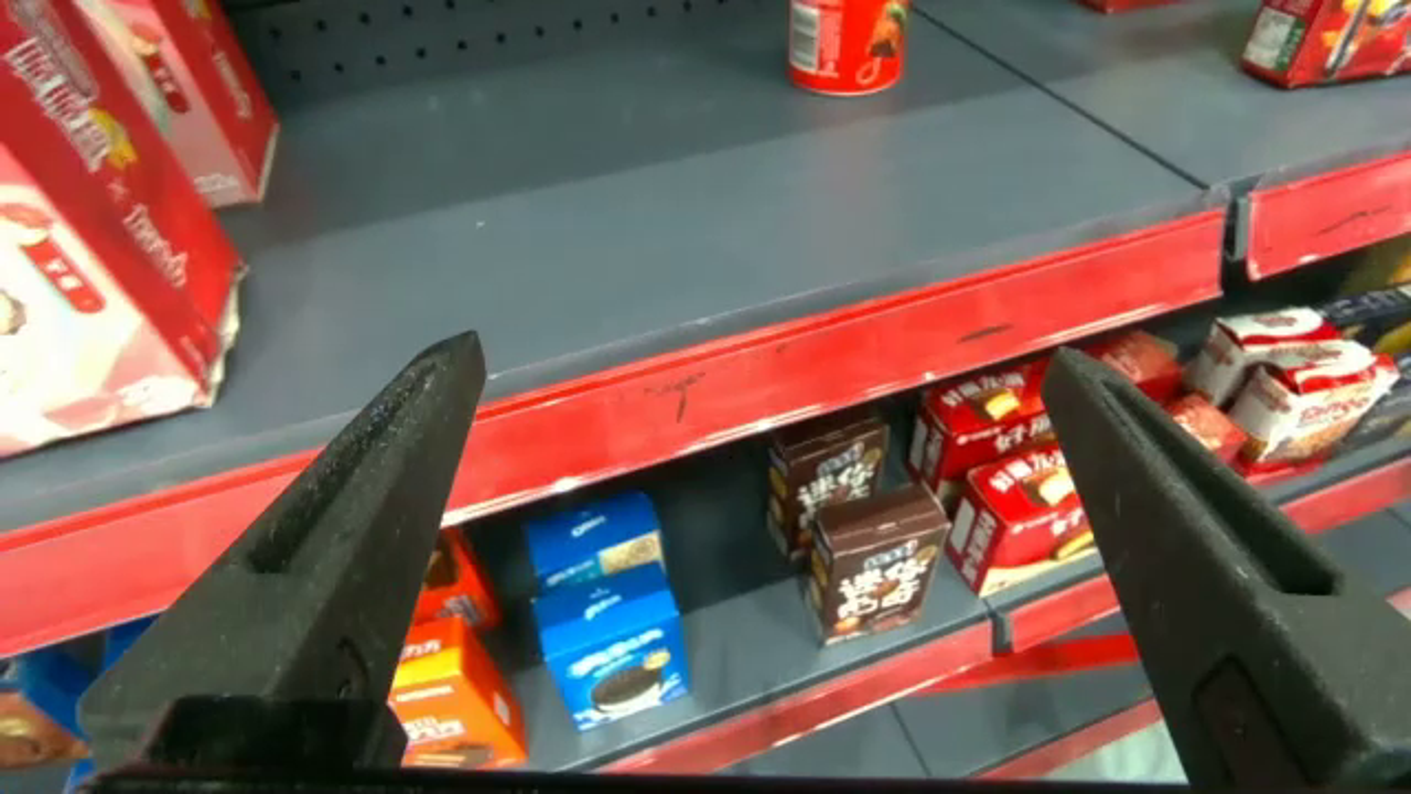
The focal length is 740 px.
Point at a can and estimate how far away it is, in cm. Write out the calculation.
Location: (834, 69)
Edge pixels: (790, 47), (902, 47)
Apparent size = 902 - 790 = 112 px
True size ≈ 6.1 cm
Depth = focal length × true size / apparent size = 740 × 6.1 / 112 = 40.3 cm
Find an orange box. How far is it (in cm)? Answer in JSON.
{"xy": [453, 702], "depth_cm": 48.4}
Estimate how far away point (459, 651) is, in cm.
46.3
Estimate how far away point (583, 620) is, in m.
0.510
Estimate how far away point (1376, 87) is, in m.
0.389
